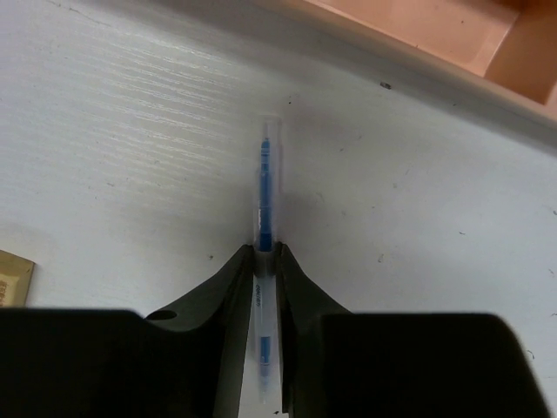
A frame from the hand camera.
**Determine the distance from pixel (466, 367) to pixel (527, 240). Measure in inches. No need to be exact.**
6 in.

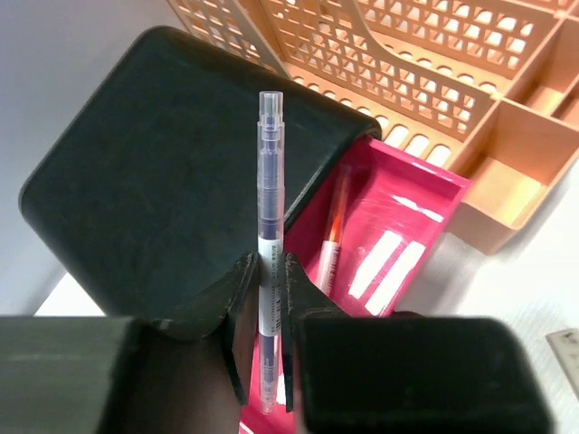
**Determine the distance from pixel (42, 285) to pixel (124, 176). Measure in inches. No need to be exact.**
13 in.

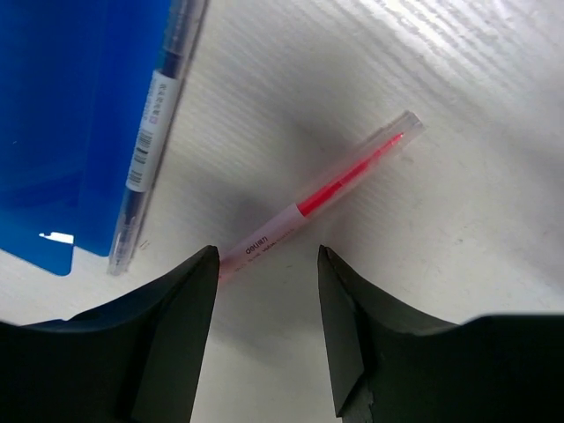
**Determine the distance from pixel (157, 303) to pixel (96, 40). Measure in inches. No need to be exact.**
4 in.

